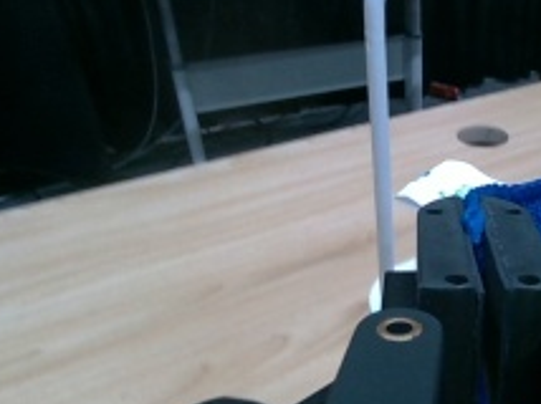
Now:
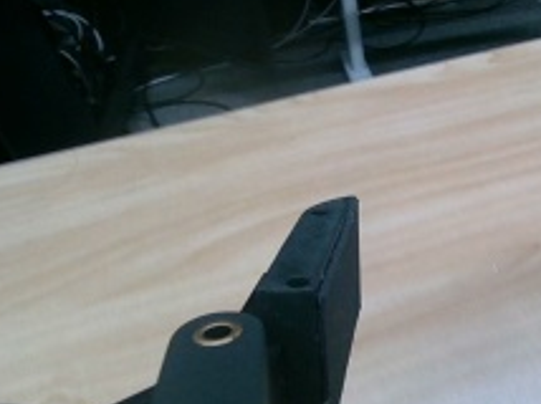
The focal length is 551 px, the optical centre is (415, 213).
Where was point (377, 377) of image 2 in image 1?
[72, 384]
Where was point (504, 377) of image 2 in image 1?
[168, 372]
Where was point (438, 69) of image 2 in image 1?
[188, 171]
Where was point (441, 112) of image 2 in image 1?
[180, 202]
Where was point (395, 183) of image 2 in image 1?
[127, 254]
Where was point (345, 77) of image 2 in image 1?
hidden
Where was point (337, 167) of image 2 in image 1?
[83, 247]
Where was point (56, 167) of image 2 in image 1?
out of view
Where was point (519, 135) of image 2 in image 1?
[235, 214]
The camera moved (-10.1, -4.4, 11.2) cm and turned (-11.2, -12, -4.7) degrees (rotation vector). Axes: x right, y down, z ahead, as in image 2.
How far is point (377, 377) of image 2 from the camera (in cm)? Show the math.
Same point in image 1: (72, 384)
Lens distortion: small
Without the rotation = (72, 384) rotated by (11.2, 12, 4.7) degrees = (217, 240)
Parallax in x = 217 - 377 = -160 px
Pixels from centre = 217 - 415 = -198 px
Depth = (focal length · move right - pixels from centre · move ahead) / parallax = (551 · (-10.1) - (-198) · 11.2) / (-160) = (-5565.1 - (-2217.6)) / (-160) = -3347.5 / (-160) = 20.9 cm
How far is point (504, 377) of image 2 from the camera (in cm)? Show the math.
Same point in image 1: (168, 372)
Lens distortion: small
Without the rotation = (168, 372) rotated by (11.2, 12, 4.7) degrees = (295, 239)
Parallax in x = 295 - 504 = -209 px
Pixels from centre = 295 - 415 = -120 px
Depth = (focal length · move right - pixels from centre · move ahead) / parallax = (551 · (-10.1) - (-120) · 11.2) / (-209) = (-5565.1 - (-1344)) / (-209) = -4221.1 / (-209) = 20.2 cm
